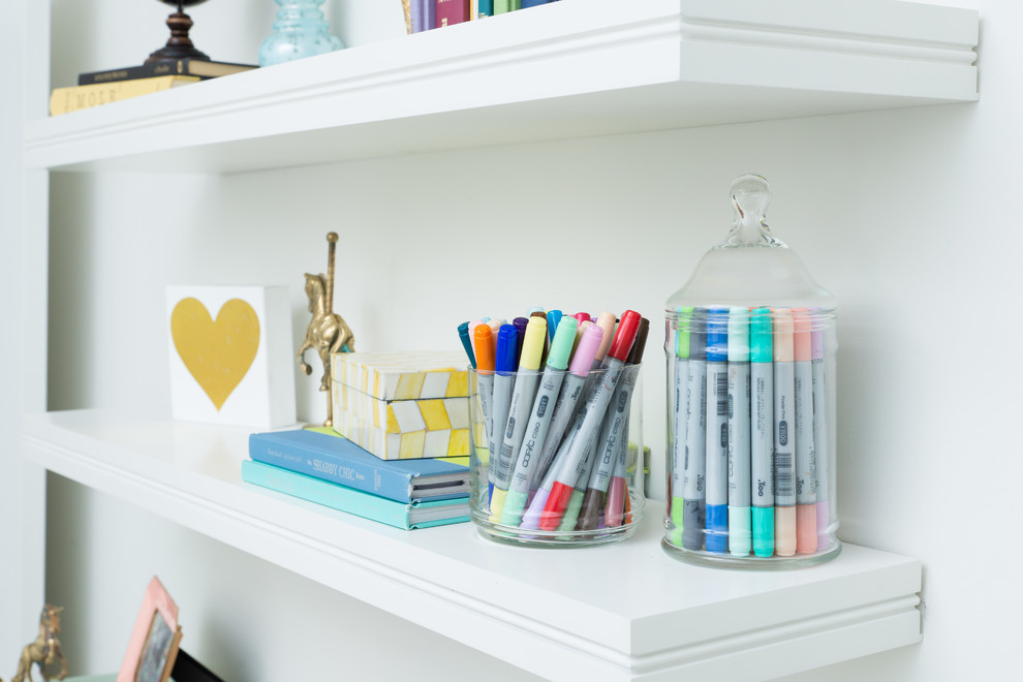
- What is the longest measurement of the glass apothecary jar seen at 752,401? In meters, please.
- The length of the glass apothecary jar seen at 752,401 is about 0.229 m.
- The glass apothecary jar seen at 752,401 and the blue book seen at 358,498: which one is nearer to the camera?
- For the glass apothecary jar seen at 752,401 versus the blue book seen at 358,498, closer to the camera is the glass apothecary jar.
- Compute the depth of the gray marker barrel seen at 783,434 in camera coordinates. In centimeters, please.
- From where the picture was taken, the gray marker barrel seen at 783,434 is about 91.4 cm away.
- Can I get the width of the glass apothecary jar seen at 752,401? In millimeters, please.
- The breadth of the glass apothecary jar seen at 752,401 is about 96 mm.
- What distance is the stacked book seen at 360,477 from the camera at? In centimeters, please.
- The stacked book seen at 360,477 appears at a camera distance of 108.9 cm.
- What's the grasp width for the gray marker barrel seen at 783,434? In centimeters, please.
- The width of the gray marker barrel seen at 783,434 is 1.1 cm.
